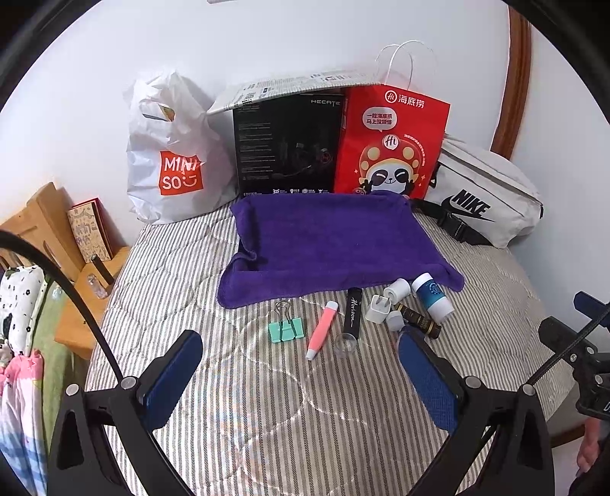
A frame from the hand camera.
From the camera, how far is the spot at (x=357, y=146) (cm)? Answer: about 41.3cm
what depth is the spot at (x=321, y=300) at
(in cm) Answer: about 32.8cm
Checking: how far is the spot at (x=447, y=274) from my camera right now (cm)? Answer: about 33.4cm
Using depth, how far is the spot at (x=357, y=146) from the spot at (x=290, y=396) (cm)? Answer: about 44.1cm
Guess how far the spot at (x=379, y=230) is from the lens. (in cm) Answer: about 43.4cm
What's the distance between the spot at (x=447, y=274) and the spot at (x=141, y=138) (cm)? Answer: about 56.2cm
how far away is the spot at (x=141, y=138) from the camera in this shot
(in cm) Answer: about 28.2cm
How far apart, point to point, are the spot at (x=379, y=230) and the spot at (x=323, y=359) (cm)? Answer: about 27.7cm
